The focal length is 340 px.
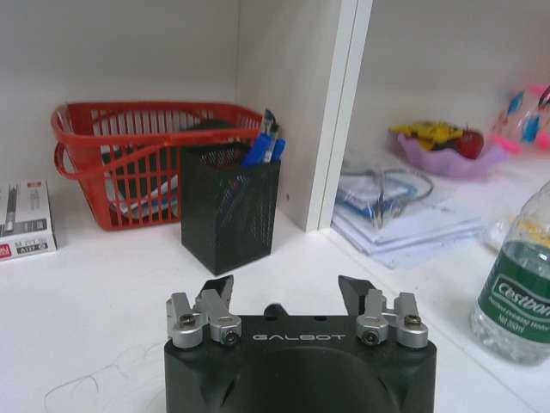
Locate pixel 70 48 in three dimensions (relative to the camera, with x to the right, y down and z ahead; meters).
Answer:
(-0.252, -0.200, 0.418)

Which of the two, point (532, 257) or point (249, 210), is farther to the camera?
point (249, 210)

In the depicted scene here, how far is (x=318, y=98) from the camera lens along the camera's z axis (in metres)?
0.36

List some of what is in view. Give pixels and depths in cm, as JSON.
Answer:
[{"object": "holder", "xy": [229, 206], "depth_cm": 30.4}, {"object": "red basket", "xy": [138, 158], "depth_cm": 33.1}]

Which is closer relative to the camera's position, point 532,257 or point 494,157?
point 532,257

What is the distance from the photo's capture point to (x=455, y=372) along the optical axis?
0.828 feet

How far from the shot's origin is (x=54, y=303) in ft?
0.91

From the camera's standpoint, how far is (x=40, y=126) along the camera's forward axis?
0.44 metres

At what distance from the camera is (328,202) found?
41.6 cm

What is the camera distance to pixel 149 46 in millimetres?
459

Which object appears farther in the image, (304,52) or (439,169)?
(439,169)

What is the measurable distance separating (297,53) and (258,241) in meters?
0.22

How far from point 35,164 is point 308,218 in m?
0.37

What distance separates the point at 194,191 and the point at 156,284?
93mm

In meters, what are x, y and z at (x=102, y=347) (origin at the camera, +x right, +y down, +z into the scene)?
(-0.124, 0.102, 0.245)

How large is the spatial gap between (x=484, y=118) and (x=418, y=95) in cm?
29.0

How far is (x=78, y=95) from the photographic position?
44.3 cm

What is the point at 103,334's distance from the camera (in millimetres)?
255
